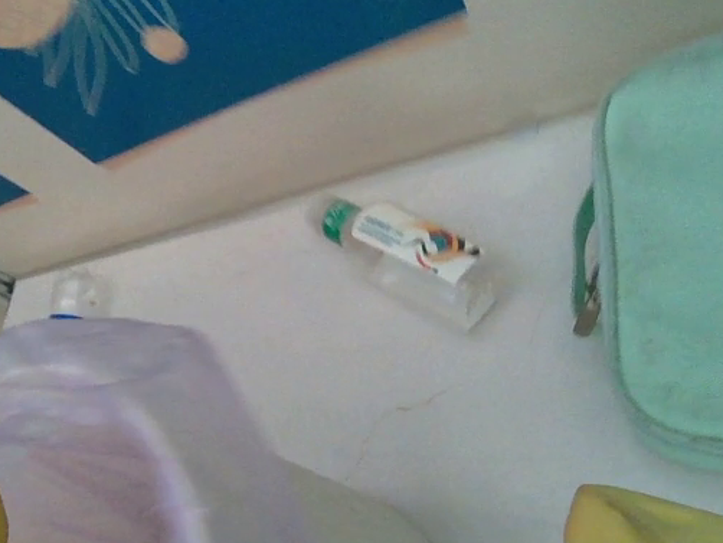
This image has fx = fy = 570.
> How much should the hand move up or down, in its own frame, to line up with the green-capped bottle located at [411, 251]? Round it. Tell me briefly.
Shift 9 centimeters down.
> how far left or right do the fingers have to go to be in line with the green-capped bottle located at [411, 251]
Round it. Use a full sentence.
The left/right displacement of the green-capped bottle located at [411, 251] relative to the tool tip is 10 centimeters to the right.
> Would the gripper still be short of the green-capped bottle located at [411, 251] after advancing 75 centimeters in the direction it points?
Nope
